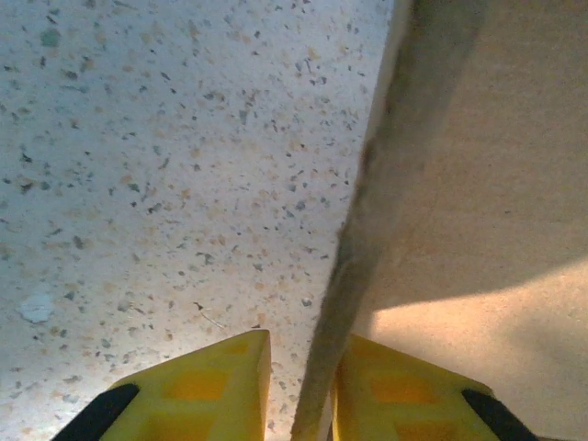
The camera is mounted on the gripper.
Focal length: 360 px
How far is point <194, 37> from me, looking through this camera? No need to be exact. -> Approximately 108 mm
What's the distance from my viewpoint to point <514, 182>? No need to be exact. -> Approximately 135 mm
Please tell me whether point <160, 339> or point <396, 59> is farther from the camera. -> Point <396, 59>
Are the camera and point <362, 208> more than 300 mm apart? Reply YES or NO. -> NO
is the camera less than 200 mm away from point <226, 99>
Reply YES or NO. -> YES
